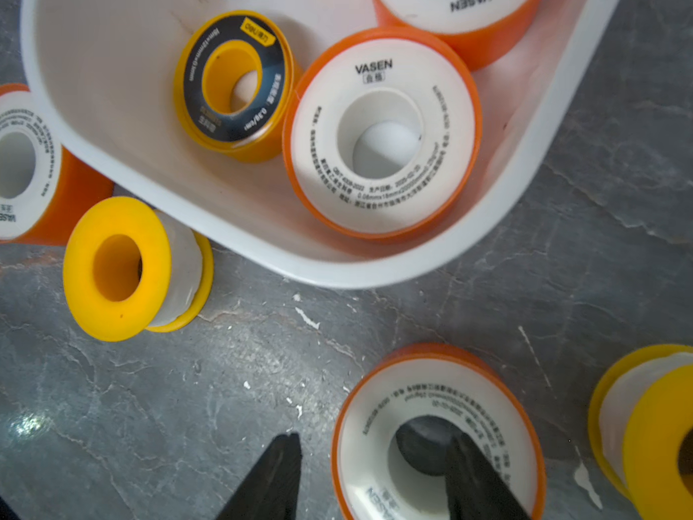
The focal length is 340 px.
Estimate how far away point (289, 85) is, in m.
0.134
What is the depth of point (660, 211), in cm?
12.6
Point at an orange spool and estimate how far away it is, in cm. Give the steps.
Location: (389, 76)
Edges: (295, 88), (469, 175)
Size in pixels = √((469 - 295)² + (175 - 88)²) = 195 px
Real size ≈ 7.2 cm
Distance = focal length · real size / size in pixels = 340 · 7.2 / 195 = 12.6 cm
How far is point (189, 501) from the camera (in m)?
0.159
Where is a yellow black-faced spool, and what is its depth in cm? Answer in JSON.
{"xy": [239, 45], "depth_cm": 13.8}
